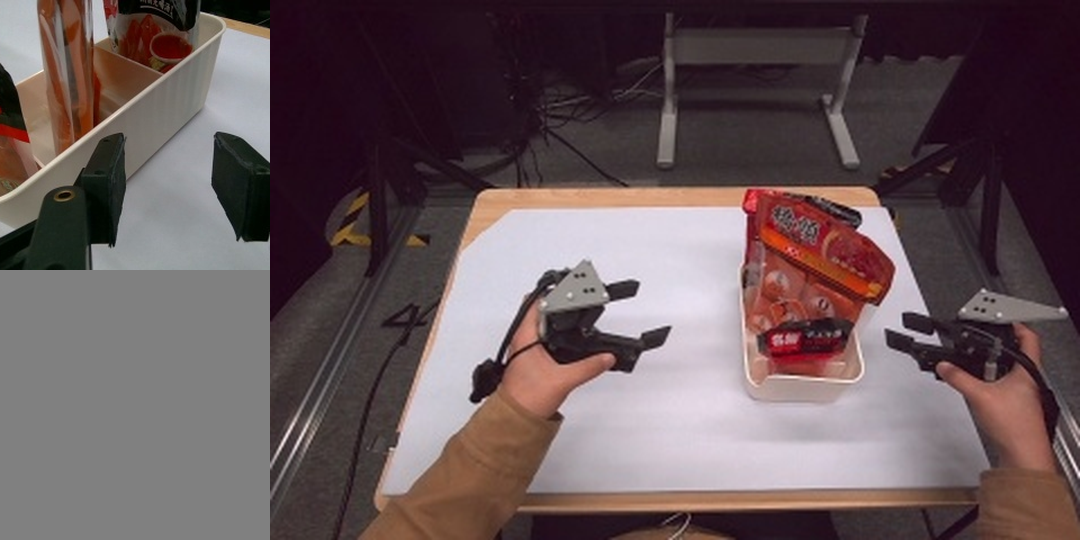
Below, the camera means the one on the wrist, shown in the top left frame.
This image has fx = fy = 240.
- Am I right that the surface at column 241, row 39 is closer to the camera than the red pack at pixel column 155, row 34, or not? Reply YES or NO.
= NO.
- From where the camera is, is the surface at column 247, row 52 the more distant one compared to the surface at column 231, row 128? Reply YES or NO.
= YES.
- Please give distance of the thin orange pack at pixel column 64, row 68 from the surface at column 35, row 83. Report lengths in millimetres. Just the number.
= 155
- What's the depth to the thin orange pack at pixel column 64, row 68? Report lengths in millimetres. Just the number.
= 116
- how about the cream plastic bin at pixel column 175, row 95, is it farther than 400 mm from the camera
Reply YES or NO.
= NO.
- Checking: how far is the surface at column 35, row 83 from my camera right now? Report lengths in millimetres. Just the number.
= 253
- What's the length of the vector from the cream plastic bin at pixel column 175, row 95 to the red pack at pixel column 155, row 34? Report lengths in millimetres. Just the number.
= 61
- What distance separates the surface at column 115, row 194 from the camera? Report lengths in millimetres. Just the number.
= 78
